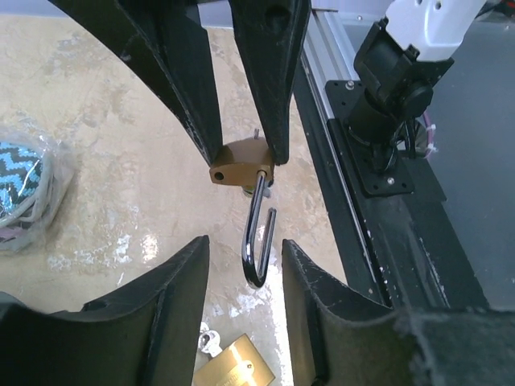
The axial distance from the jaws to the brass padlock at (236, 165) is twenty-eight millimetres.
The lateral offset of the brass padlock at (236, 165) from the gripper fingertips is four millimetres to the left.
